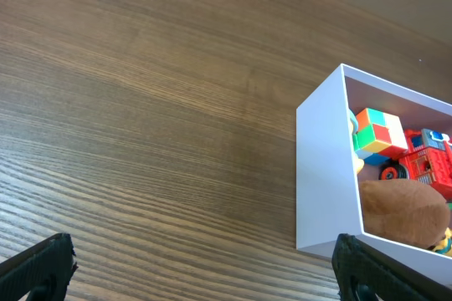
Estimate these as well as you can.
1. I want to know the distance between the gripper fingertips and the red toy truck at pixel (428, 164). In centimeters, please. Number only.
34.6
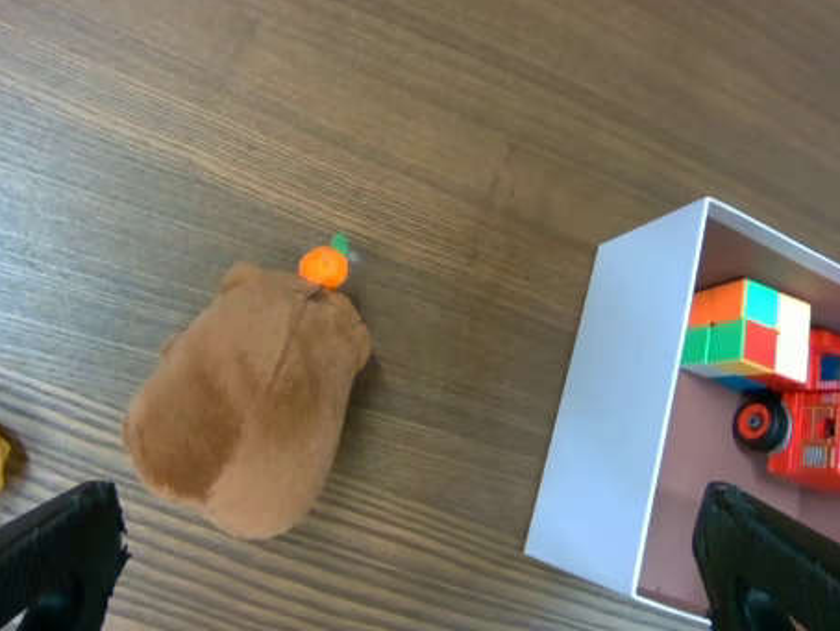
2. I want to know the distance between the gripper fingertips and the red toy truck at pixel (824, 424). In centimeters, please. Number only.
34.0
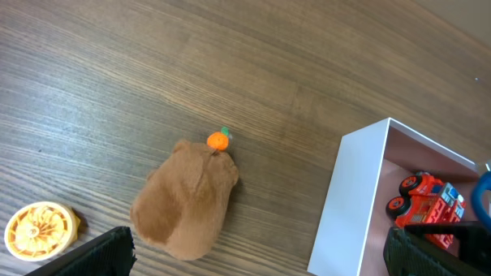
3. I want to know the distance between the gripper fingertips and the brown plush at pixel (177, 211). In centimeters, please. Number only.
14.3
